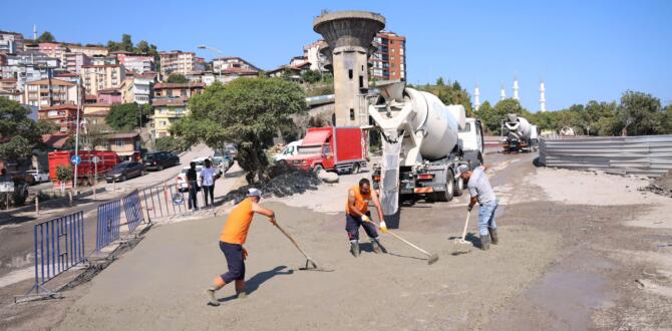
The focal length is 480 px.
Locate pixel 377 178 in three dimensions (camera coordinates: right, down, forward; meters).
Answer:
(1.27, 0.38, 14.47)

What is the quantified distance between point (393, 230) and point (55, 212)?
1651 centimetres

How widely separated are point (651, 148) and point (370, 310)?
16.1 metres

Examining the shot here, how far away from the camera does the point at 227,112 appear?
17.0 metres

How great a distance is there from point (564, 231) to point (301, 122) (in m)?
47.2

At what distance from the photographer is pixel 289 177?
19594mm

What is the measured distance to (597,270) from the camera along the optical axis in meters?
7.24

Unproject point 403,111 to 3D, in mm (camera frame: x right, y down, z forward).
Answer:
(1857, -1472, 13047)

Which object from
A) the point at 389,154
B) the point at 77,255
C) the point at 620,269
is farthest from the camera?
the point at 389,154

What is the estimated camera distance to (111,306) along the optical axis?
6.61 m

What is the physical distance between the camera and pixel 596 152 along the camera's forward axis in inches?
778

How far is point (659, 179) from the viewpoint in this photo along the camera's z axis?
15.0m

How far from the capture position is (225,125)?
679 inches

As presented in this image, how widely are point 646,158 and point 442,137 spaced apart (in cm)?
824

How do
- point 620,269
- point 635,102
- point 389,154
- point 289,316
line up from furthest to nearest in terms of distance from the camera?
1. point 635,102
2. point 389,154
3. point 620,269
4. point 289,316

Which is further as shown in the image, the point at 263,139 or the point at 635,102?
the point at 635,102

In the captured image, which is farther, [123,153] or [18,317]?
[123,153]

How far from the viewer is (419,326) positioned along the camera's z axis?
532cm

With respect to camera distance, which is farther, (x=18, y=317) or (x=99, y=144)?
(x=99, y=144)

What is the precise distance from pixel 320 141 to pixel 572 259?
17898 millimetres

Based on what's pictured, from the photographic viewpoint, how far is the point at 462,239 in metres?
9.16

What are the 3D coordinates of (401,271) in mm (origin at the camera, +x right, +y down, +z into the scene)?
(1047, 1686, 7578)

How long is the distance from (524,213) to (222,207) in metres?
9.41
